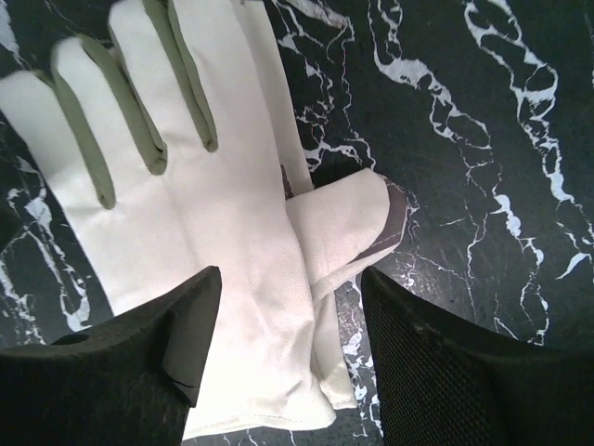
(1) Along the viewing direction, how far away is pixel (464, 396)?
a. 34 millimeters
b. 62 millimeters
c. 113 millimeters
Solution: b
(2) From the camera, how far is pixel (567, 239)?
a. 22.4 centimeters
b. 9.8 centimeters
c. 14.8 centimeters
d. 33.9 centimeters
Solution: a
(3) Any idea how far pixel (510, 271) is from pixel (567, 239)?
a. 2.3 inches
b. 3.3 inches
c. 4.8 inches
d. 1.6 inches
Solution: d
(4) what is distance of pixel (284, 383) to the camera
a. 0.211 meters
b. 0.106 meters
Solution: a
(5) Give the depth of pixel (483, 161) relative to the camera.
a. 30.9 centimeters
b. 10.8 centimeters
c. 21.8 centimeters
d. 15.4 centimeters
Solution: c
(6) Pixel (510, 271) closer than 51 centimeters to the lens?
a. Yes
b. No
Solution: a
